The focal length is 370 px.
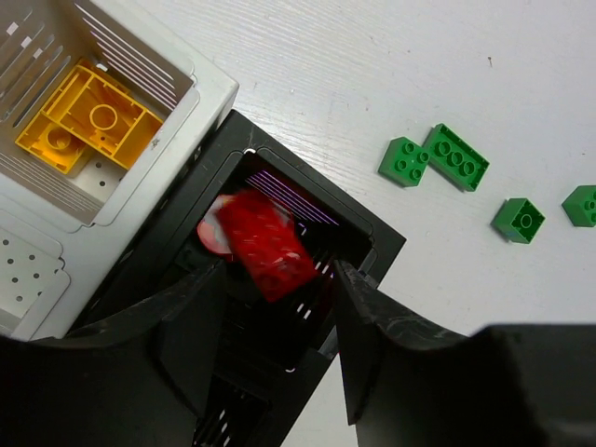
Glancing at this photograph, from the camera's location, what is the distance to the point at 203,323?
0.115 metres

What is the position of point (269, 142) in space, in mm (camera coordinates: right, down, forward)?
(-10, -38, 164)

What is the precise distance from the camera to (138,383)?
2.66 inches

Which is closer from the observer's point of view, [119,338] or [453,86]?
[119,338]

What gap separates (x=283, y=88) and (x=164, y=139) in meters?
0.170

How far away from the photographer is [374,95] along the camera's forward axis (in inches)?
12.49

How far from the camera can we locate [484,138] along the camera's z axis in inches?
13.80

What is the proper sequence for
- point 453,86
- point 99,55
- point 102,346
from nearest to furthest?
point 102,346, point 99,55, point 453,86

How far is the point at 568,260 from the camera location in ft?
1.276

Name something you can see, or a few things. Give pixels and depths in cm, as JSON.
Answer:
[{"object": "loose brick", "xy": [268, 244], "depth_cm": 21.1}]

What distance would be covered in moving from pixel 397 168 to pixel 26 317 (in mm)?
265

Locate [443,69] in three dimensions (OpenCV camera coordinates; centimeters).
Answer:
(14.1, -14.5, 33.4)

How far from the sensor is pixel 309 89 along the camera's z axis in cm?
30.1

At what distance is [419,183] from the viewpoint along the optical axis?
334 millimetres

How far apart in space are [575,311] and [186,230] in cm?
43.8

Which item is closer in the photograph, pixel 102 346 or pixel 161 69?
pixel 102 346

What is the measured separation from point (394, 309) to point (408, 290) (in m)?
0.262

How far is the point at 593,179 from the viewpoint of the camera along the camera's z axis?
39.2cm
